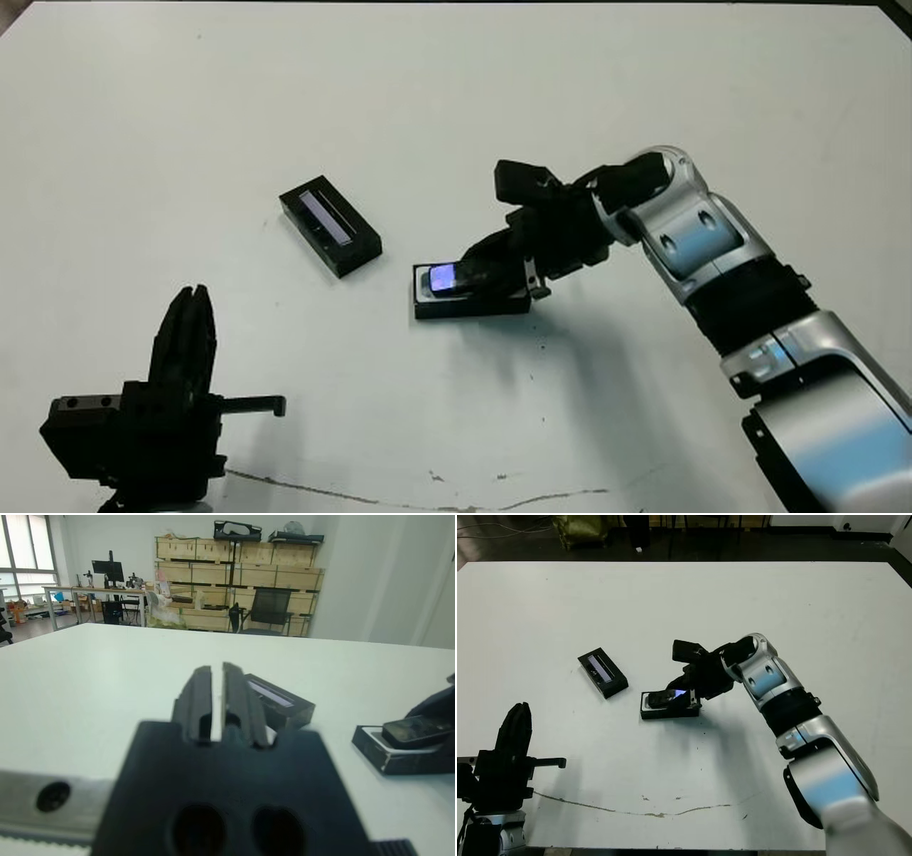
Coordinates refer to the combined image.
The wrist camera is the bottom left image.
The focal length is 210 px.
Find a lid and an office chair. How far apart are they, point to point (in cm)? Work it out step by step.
Lid: at (279, 702), depth ~ 23.3 cm
Office chair: at (269, 611), depth ~ 245.3 cm
Gap across the image ~ 106.9 cm
Depth gap = 245.3 - 23.3 = 222.0 cm
Total distance = sqrt(gap across the image**2 + depth gap**2) = sqrt(106.9**2 + 222.0**2) = 246.4 cm
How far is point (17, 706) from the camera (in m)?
0.236
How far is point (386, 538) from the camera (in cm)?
210.4
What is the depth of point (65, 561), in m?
3.531
